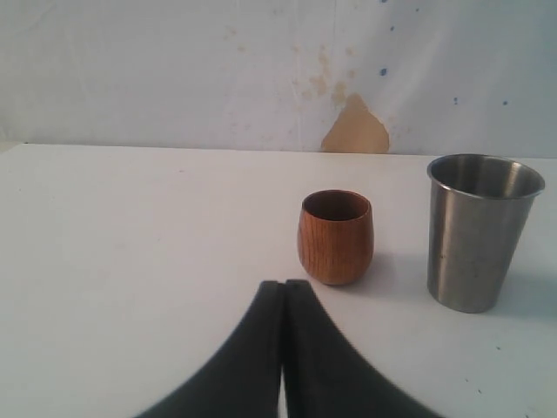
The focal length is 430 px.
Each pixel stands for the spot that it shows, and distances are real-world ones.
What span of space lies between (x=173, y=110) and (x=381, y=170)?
35.1 centimetres

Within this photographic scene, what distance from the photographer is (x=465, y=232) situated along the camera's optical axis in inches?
13.83

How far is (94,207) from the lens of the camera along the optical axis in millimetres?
566

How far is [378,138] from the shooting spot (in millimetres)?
684

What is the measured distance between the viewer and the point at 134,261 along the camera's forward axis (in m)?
0.461

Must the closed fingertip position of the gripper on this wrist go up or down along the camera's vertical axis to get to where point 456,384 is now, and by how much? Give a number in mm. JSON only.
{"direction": "down", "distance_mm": 113}

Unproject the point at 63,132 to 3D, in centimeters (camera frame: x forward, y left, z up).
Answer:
(76.2, 37.7, 10.1)

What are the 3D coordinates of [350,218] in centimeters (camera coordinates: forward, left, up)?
(44.4, -7.6, -2.9)

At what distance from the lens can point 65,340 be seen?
36.4 centimetres

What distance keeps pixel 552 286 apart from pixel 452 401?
0.186 metres

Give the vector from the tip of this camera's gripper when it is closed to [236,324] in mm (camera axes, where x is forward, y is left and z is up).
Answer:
(260, 38, -87)

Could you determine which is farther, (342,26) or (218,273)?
(342,26)

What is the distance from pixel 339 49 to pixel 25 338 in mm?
519

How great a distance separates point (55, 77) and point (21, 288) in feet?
1.376

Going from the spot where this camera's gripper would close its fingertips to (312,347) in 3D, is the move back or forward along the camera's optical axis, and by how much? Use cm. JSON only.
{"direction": "back", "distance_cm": 3.8}

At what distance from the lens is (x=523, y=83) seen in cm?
61.3

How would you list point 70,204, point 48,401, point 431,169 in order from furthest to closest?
point 70,204, point 431,169, point 48,401

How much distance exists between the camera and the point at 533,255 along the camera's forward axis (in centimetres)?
46.2

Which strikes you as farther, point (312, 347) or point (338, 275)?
point (338, 275)

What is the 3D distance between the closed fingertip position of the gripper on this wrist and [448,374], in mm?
271

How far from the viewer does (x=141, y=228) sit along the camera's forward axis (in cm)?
51.8

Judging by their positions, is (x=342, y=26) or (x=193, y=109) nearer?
(x=342, y=26)

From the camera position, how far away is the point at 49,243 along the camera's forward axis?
0.493 meters

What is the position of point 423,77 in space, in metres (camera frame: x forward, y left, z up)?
(0.629, -0.214, 0.164)

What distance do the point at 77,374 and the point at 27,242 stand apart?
0.736 feet

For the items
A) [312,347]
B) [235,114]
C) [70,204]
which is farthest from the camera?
[235,114]

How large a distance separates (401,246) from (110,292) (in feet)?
1.015
